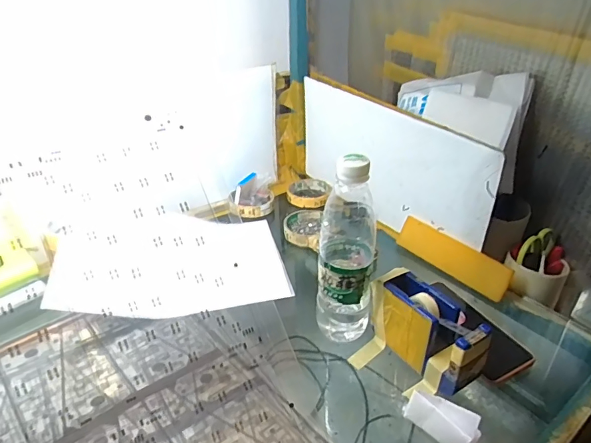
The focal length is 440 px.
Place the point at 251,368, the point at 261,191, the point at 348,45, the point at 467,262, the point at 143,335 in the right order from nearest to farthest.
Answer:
the point at 251,368 < the point at 143,335 < the point at 467,262 < the point at 261,191 < the point at 348,45

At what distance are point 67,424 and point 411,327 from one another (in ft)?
1.193

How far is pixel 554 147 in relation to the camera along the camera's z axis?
0.602 m

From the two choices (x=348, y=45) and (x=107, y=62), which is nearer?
(x=107, y=62)

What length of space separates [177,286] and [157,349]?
109 mm

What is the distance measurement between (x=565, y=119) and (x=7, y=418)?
2.460 feet

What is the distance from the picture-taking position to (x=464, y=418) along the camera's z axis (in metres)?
0.401

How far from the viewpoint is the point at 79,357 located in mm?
513

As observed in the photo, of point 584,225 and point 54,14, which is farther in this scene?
point 54,14

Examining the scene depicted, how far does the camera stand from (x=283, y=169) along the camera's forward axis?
93.8cm

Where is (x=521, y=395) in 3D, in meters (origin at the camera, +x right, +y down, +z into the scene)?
(0.347, 0.267, 0.638)

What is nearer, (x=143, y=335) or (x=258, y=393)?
(x=258, y=393)

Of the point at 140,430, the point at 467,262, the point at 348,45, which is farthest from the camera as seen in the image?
the point at 348,45

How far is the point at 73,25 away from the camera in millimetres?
704

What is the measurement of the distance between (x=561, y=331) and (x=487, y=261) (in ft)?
0.422

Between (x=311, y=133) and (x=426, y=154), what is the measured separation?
293mm

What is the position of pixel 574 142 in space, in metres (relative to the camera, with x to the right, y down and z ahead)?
(0.382, -0.108, 0.580)

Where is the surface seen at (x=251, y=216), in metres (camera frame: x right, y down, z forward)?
(-0.077, -0.007, 0.797)

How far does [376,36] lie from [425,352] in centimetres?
68.3

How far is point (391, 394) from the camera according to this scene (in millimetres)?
639

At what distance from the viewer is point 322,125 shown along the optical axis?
32.76 inches

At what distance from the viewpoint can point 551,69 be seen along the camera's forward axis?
59.0 cm

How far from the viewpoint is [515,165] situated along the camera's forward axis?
2.096 feet
